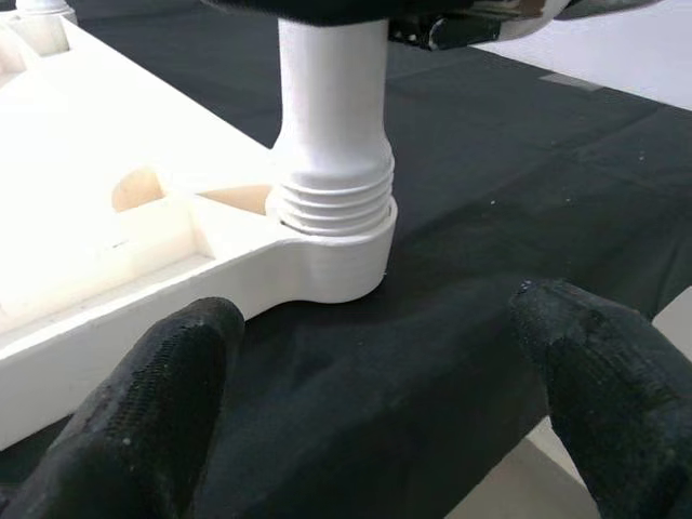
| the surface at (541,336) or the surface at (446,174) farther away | the surface at (446,174) |
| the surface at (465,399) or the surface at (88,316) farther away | the surface at (465,399) |
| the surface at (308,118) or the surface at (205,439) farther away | the surface at (308,118) |
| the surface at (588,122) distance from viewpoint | 39cm |
